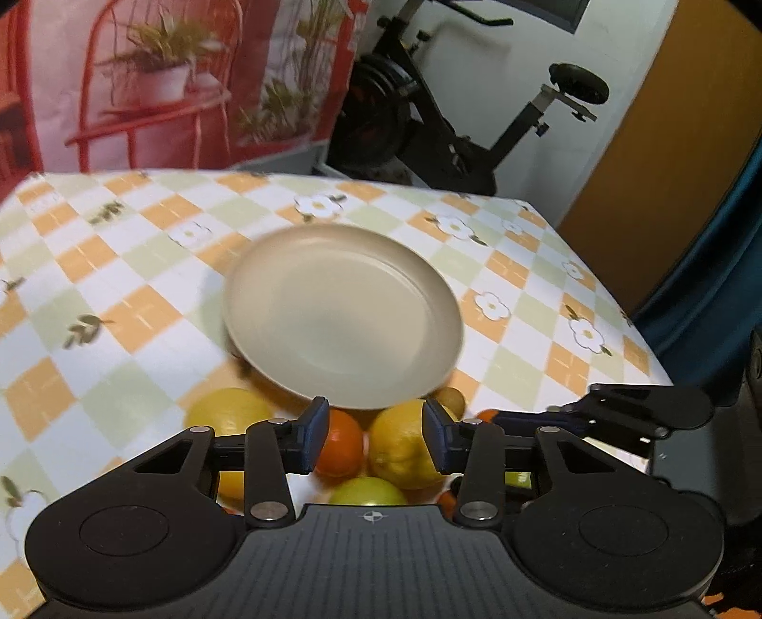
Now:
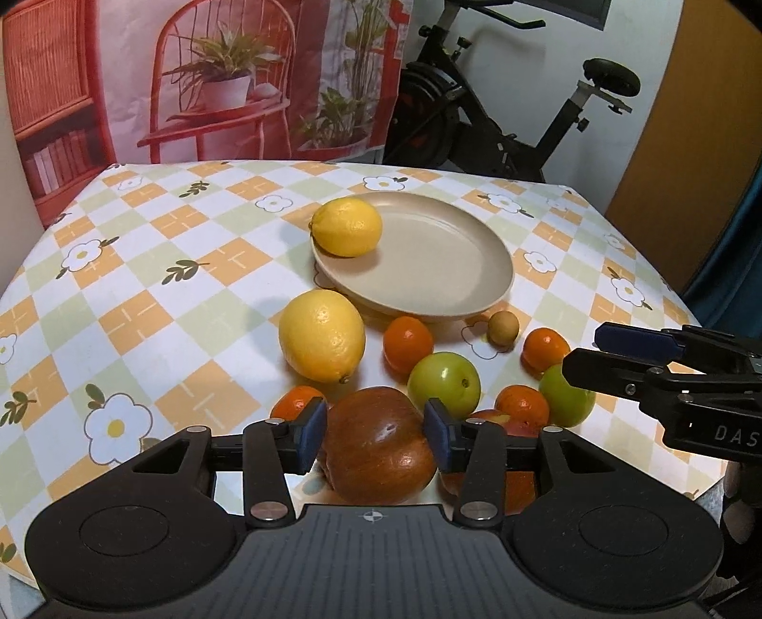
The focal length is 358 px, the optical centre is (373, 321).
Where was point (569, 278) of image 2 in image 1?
[524, 324]
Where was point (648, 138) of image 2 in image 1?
[615, 152]
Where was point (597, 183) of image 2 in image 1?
[553, 190]
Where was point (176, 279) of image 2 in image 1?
[78, 342]
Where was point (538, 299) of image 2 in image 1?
[489, 357]
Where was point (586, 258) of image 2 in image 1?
[544, 296]
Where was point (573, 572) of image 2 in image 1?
on the gripper
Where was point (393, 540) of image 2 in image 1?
on the gripper
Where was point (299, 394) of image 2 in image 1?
hidden
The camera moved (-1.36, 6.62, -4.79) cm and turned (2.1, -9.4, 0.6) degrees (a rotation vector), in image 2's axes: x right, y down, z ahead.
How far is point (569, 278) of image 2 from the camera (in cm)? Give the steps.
In image 1: (524, 324)
Lens distortion: too large to triangulate
Depth ~ 37.7 cm
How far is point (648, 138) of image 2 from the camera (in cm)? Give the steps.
In image 1: (615, 152)
Lens distortion: too large to triangulate
Depth ~ 58.2 cm
